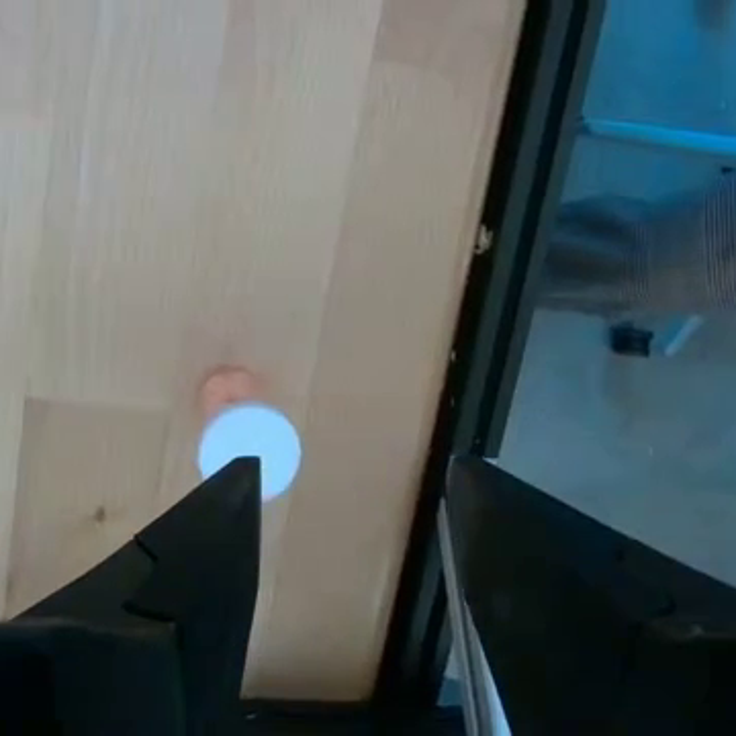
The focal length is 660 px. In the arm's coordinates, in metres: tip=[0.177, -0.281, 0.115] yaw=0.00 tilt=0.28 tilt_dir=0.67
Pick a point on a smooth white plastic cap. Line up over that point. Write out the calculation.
Smooth white plastic cap: pixel (250, 430)
Spot straight below the gripper: (278, 409)
Gap right in the picture: about -0.008 m
Gap up in the picture: about -0.005 m
Picture right, in the arm's axes = (cos(yaw), sin(yaw)) = (cos(0.00), sin(0.00)) = (1.000, 0.000)
Picture up, in the arm's axes = (-sin(yaw), cos(yaw)) = (0.000, 1.000)
Move = gap right * picture right + gap up * picture up = -0.008 * (1.000, 0.000) + (-0.005) * (0.000, 1.000) = (-0.008, -0.005) m
New position = tip + move = (0.177, -0.281) + (-0.008, -0.005) = (0.169, -0.286) m
Length of the move = sqrt((-0.008)^2 + (-0.005)^2) = 0.009 m
Lined up to begin with (within 0.02 m)? 0.009 < 0.02, so yes
